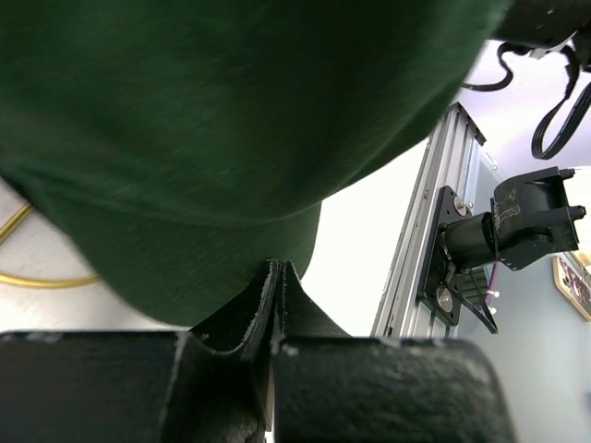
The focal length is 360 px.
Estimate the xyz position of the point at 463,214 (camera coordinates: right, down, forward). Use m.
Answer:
(0.244, -0.016, 0.520)

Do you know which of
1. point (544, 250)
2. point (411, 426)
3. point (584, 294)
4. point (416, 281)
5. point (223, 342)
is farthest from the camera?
point (584, 294)

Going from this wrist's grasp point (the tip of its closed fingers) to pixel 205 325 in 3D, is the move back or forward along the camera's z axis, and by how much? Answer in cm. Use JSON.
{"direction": "back", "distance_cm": 6.7}

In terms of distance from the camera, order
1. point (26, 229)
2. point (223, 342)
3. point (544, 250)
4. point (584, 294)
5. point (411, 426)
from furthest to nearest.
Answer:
1. point (584, 294)
2. point (544, 250)
3. point (26, 229)
4. point (223, 342)
5. point (411, 426)

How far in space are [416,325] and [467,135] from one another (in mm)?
413

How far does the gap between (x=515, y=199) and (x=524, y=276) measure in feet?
0.97

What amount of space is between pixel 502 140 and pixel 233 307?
720 millimetres

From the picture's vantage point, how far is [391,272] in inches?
15.46

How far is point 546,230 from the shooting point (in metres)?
0.35

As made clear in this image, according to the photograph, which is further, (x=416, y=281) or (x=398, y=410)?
(x=416, y=281)

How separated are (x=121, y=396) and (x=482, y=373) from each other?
31 mm

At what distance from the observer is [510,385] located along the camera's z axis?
470 millimetres

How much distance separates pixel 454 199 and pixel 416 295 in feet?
0.60

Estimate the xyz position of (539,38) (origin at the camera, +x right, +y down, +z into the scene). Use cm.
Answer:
(14.0, -10.7, 20.5)

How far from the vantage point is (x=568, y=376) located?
0.58 meters

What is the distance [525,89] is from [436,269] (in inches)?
15.03

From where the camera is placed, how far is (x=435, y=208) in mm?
490

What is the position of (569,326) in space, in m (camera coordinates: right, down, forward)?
(0.504, 0.184, 0.656)

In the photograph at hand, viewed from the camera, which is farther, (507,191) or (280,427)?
(507,191)

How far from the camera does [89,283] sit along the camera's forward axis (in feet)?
0.71

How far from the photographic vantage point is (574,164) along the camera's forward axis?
0.62 m

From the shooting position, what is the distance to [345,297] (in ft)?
1.12

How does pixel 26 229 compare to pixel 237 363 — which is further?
pixel 26 229

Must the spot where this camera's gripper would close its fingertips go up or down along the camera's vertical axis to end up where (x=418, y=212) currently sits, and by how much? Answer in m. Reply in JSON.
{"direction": "up", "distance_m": 0.034}

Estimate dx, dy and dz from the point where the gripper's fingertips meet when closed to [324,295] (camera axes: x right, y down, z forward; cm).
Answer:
(3.3, 4.6, 17.6)

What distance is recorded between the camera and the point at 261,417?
66mm

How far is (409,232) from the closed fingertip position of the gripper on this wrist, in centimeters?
32.4
